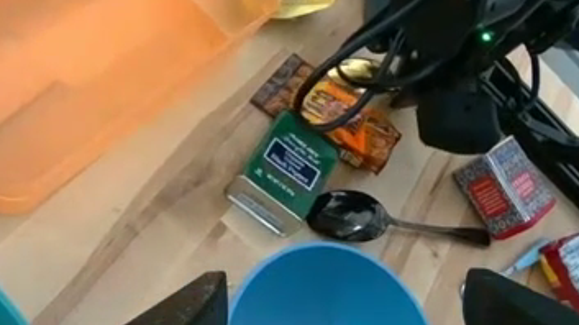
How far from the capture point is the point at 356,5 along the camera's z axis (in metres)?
0.57

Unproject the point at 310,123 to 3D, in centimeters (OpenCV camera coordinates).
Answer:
(1.7, -3.0, 41.9)

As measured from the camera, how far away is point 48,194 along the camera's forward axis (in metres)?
0.33

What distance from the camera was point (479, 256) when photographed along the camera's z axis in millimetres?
492

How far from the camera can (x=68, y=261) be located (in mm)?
319

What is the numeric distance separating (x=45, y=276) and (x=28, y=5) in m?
0.20

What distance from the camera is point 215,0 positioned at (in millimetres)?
468

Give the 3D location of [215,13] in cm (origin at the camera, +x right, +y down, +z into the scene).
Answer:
(-6.3, -12.6, 46.5)

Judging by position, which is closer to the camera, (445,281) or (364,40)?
(364,40)

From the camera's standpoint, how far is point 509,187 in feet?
1.60

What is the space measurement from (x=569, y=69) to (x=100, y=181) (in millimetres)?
2761

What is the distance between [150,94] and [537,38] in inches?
14.24

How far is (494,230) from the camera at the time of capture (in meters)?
0.50

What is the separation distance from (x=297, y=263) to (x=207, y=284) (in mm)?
232

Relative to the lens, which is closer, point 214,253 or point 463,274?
point 214,253

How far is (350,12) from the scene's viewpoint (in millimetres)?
558

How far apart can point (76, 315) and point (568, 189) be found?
53.7 cm

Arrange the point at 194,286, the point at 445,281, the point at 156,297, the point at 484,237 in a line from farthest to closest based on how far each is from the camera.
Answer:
the point at 484,237, the point at 445,281, the point at 156,297, the point at 194,286

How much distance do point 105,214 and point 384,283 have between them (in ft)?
0.61

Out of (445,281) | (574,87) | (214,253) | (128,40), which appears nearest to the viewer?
(214,253)

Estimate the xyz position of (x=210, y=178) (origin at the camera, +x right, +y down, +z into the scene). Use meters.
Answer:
(-0.058, 0.012, 0.392)

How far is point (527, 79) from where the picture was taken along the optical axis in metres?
0.65

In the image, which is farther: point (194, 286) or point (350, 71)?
point (350, 71)
